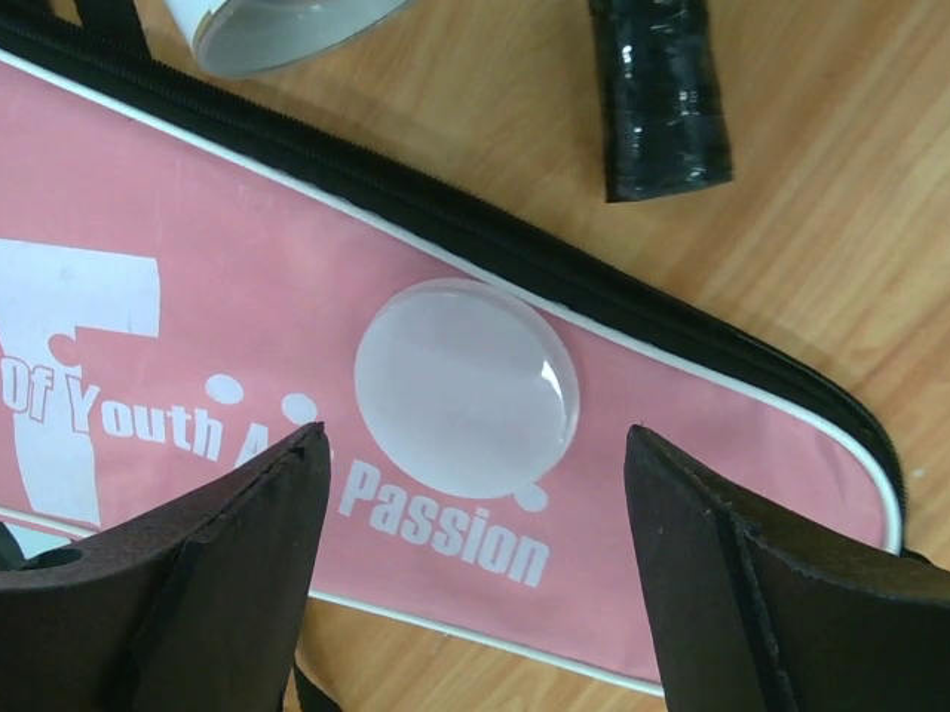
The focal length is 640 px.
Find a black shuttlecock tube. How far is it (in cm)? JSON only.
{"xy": [668, 155], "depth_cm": 14.2}
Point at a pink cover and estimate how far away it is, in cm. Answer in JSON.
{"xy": [83, 267], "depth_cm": 19.2}
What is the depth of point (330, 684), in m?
0.259
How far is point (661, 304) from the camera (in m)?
0.166
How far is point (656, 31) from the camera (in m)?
0.136
